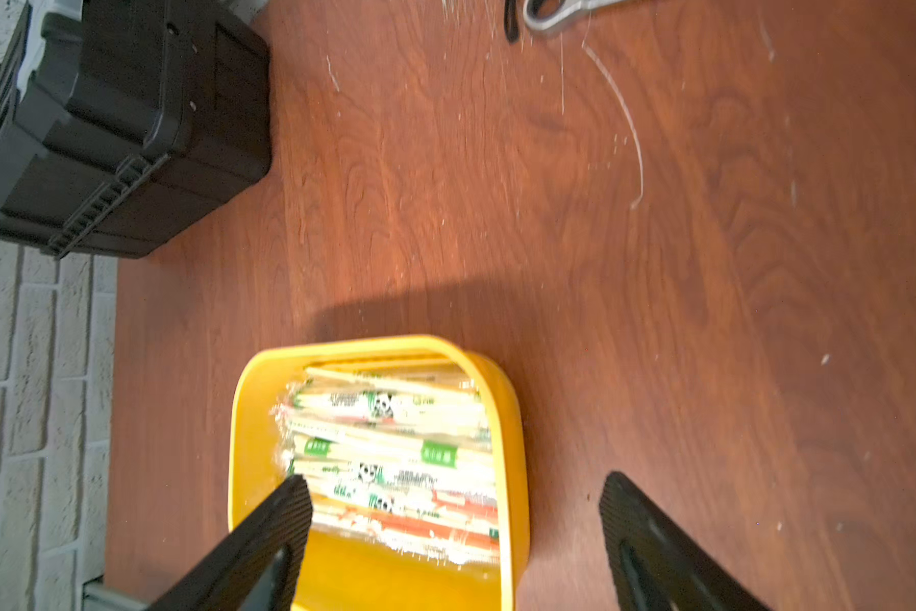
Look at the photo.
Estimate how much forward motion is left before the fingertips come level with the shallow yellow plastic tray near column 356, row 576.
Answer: 3.0in.
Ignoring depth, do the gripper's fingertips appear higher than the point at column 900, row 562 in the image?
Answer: Yes.
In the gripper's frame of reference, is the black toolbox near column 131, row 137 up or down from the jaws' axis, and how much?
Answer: Up by 2.8in.
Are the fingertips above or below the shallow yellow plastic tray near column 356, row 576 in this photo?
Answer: Above.
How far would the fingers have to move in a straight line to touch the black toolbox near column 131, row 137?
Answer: 17.2in.
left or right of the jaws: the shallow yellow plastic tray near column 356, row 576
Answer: Left.
